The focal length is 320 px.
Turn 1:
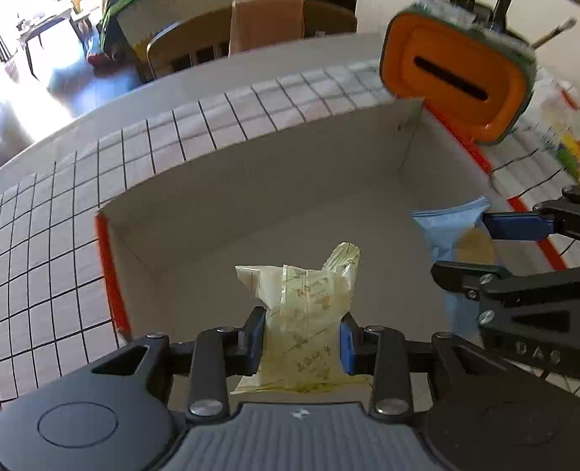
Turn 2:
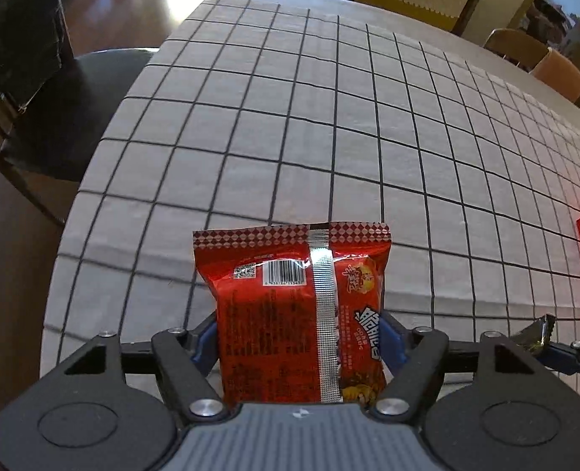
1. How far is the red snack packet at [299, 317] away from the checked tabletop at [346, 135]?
About 0.16m
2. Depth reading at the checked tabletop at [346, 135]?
About 0.24m
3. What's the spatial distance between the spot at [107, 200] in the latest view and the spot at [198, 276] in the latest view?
About 0.08m
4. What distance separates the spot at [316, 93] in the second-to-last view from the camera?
About 0.40m
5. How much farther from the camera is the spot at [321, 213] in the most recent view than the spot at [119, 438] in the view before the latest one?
0.16m
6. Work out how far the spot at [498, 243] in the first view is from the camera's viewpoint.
About 0.21m
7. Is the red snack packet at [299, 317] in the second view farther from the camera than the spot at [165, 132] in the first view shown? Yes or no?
No
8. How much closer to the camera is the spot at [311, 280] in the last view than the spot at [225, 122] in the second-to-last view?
0.24m
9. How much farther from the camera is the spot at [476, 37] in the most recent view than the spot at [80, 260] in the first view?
1.23m
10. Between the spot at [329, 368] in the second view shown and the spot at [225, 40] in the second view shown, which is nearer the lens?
The spot at [329, 368] in the second view shown
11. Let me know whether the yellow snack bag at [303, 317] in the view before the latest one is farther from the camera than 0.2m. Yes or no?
No
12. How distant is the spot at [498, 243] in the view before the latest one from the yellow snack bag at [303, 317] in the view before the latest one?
About 0.18m
